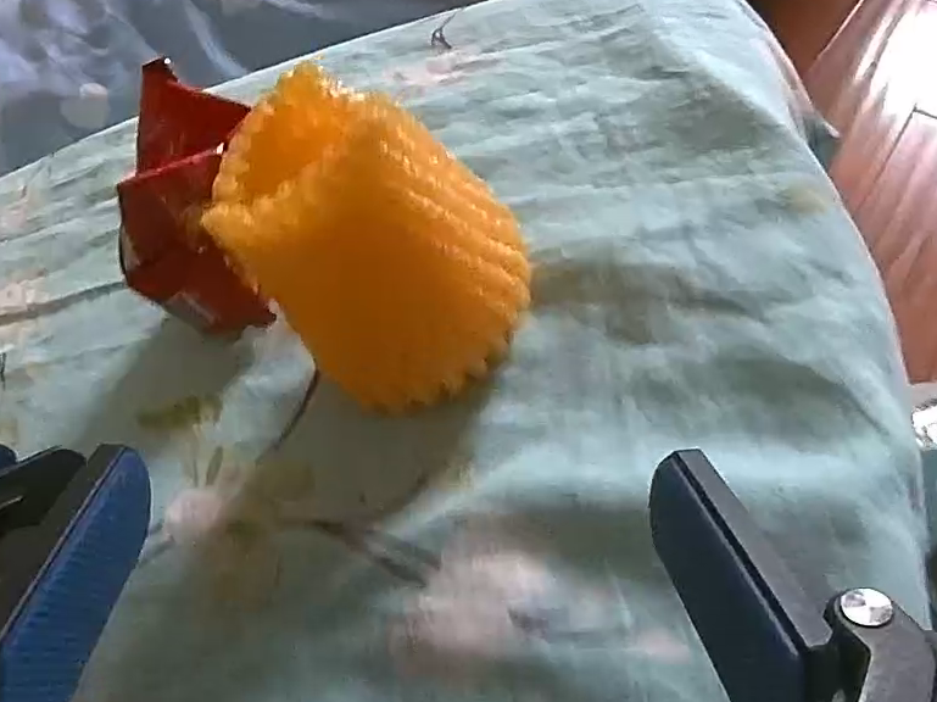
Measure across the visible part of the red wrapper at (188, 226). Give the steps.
Actual size ~ 8.5 cm
Opposite edges: (170, 65), (200, 326)
Size in the image = sqrt((200 - 170)**2 + (326 - 65)**2) = 263 px
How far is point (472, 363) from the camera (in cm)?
18.4
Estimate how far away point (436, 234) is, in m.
0.167
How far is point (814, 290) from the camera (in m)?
0.165
